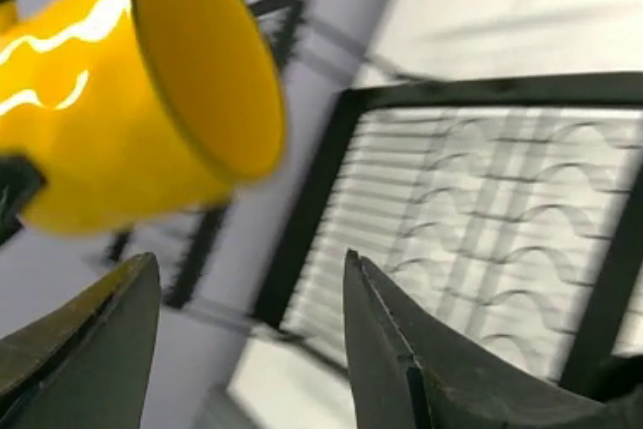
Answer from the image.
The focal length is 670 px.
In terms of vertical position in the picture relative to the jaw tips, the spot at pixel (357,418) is further down.
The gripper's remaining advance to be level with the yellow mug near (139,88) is 6.2 centimeters.
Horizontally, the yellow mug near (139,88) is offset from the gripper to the left.
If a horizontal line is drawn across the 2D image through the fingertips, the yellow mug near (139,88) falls above it.
